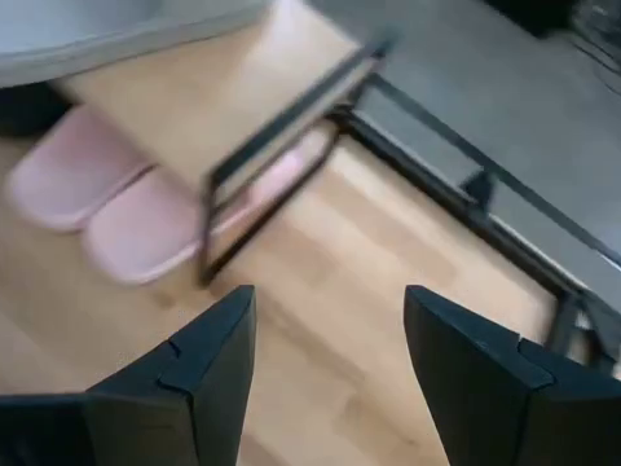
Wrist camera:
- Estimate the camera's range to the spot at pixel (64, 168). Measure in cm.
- 36.1 centimetres.
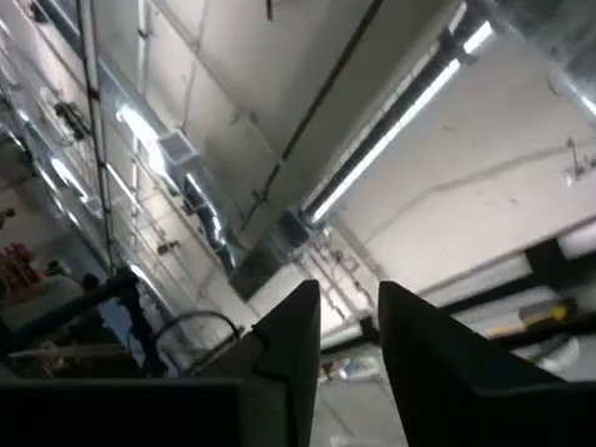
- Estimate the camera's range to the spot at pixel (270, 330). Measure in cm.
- 7.5 centimetres.
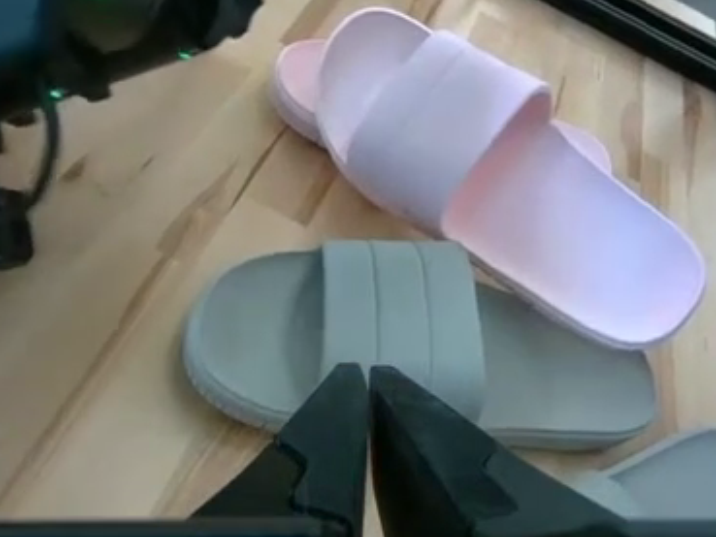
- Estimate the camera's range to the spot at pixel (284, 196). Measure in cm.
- 39.9 centimetres.
